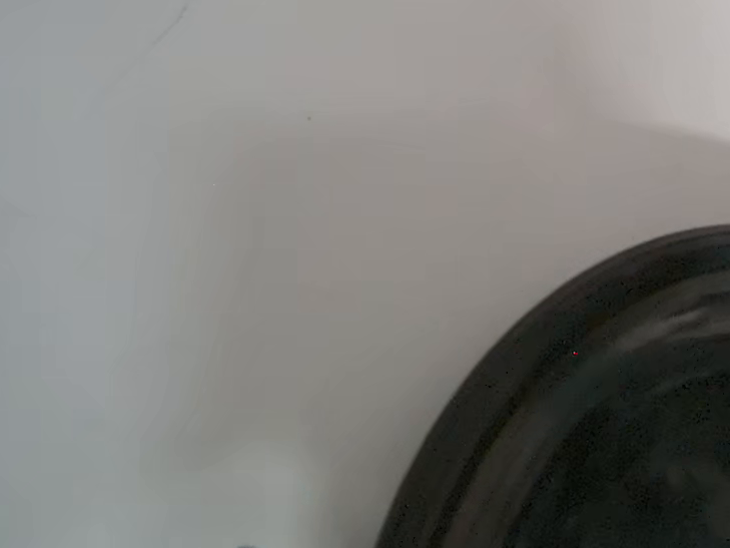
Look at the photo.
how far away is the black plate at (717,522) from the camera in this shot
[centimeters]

12.2 cm

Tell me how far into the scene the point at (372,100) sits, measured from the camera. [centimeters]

14.0 cm

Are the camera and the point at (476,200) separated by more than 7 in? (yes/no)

No

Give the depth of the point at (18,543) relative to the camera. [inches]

5.2 in

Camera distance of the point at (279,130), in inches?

5.5 in

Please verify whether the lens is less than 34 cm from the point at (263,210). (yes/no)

Yes

